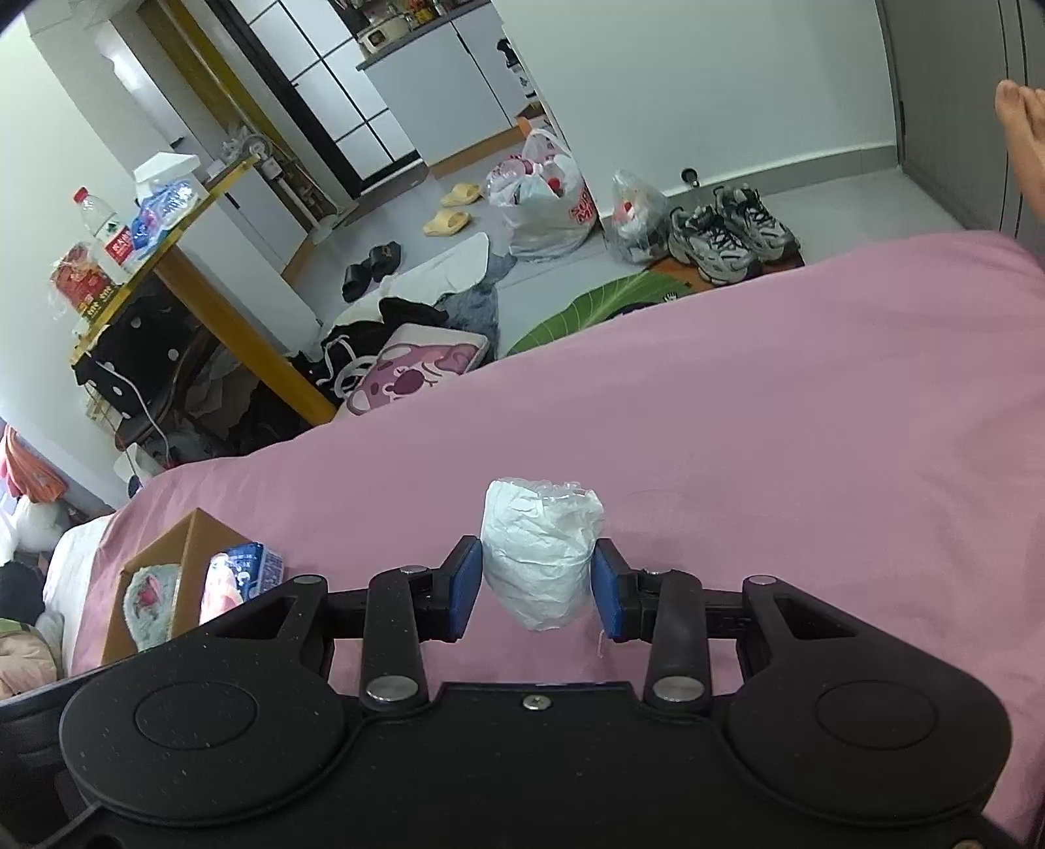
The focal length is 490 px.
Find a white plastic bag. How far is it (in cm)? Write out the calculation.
Location: (539, 535)
Endpoints: (527, 627), (548, 481)
Apparent size = √((548 - 527)² + (627 - 481)²) = 148 px
Physical size ≈ 4.2 cm
Depth = focal length × physical size / apparent size = 490 × 4.2 / 148 = 13.9 cm
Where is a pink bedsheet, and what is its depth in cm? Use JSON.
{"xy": [840, 426], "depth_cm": 21.6}
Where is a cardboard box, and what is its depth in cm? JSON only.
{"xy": [197, 537], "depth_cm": 28.3}
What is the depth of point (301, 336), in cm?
160.1
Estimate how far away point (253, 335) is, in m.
0.911
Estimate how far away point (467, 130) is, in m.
1.990
